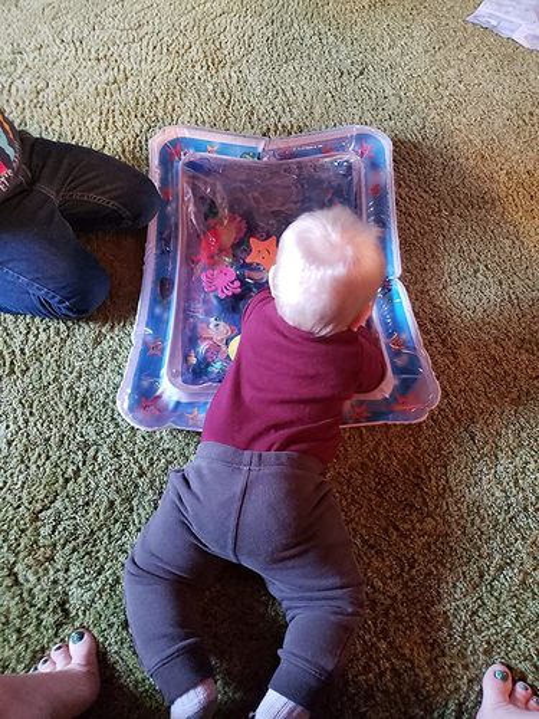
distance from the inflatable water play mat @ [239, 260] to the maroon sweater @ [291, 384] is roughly 1.5 ft
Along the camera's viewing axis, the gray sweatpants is 4.6 ft out.
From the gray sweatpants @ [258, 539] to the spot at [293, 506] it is 0.2 ft.
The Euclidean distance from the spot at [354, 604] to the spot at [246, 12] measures 4.3 ft.
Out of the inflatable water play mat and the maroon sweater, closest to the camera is the maroon sweater.
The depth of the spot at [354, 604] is 4.7 ft.
